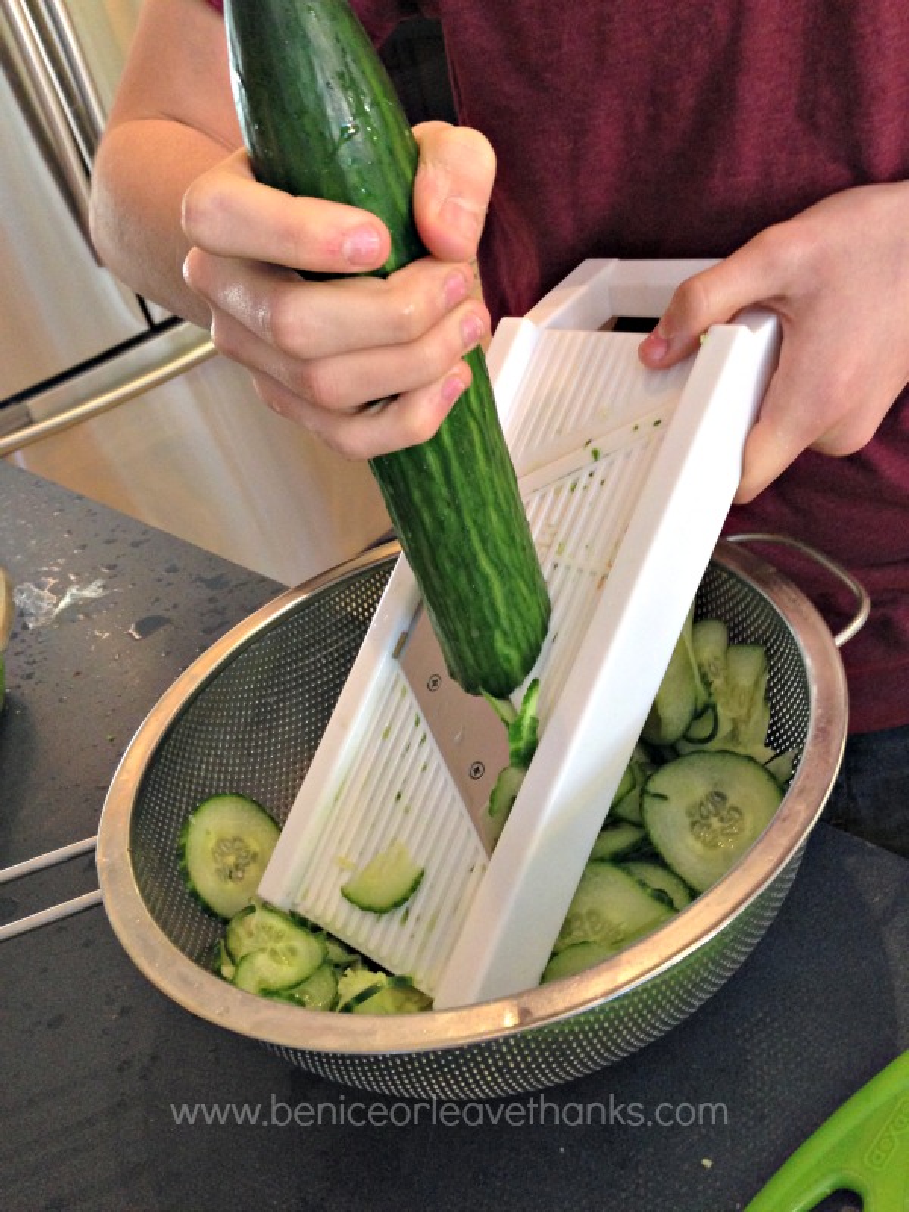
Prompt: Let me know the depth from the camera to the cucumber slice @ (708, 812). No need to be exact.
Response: approximately 0.58 meters

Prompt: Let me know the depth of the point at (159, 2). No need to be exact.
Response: approximately 0.71 meters

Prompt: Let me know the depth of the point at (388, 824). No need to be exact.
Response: approximately 0.61 meters

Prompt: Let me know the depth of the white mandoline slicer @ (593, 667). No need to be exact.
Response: approximately 0.57 meters

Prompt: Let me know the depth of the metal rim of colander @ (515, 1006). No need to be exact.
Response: approximately 0.49 meters

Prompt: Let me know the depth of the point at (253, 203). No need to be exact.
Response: approximately 0.48 meters

